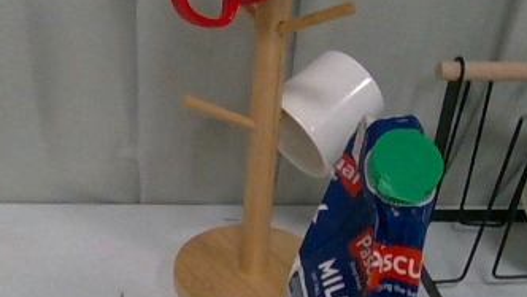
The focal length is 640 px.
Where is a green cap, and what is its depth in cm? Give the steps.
Position in the image: (403, 164)
Edges: (378, 140), (430, 193)
Apparent span = √((430 − 378)² + (193 − 140)²) = 74 px
True span ≈ 3.1 cm
Depth = focal length × true span / apparent span = 640 × 3.1 / 74 = 26.8 cm
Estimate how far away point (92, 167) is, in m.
0.57
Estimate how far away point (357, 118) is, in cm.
44.7
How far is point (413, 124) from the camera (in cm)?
27.9
